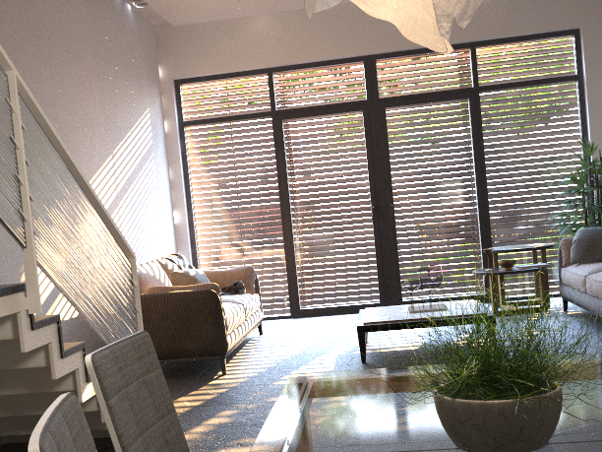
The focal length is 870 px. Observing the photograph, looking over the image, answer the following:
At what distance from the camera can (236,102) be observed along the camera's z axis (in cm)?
1025

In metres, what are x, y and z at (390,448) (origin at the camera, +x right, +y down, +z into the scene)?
(0.17, 0.44, 1.71)

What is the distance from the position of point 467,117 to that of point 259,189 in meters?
2.50

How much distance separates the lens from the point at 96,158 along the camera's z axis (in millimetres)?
7509

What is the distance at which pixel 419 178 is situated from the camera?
10.1m

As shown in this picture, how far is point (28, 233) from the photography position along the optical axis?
350 centimetres

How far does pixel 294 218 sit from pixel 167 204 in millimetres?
1488

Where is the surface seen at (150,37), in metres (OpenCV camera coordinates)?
(-1.71, -2.13, 9.91)

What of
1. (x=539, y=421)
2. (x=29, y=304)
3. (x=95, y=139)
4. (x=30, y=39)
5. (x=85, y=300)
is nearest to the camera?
(x=539, y=421)

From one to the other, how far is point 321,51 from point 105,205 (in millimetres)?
3538

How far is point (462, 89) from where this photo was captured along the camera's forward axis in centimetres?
996

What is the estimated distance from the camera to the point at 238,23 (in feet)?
33.0

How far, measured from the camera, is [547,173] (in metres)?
9.97

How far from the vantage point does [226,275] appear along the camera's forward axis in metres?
8.75

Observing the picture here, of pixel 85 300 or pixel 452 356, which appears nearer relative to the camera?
pixel 452 356

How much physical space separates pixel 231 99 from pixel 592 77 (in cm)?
399

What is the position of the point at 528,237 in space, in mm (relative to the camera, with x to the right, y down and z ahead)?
(2550, 139, 9991)

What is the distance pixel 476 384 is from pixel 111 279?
3.21 meters

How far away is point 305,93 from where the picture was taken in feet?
33.4

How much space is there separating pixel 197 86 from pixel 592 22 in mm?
4419

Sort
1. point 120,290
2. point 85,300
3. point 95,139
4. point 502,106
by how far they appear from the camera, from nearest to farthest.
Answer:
point 85,300 → point 120,290 → point 95,139 → point 502,106

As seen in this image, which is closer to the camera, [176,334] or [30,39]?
[30,39]

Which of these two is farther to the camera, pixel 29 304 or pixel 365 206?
pixel 365 206
